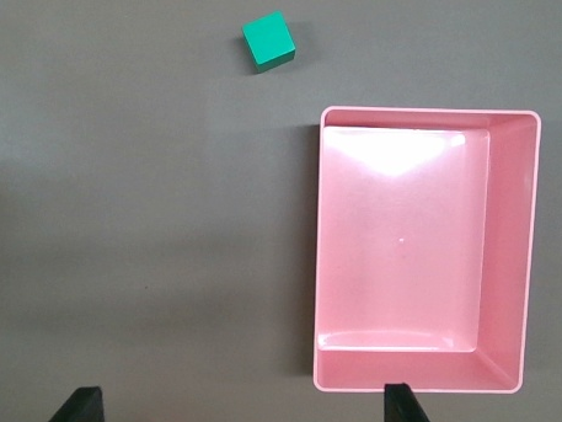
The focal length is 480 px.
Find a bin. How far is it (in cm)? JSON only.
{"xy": [525, 254], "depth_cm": 54.0}
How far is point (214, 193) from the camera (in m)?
0.625
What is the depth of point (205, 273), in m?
0.636
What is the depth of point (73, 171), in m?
0.621
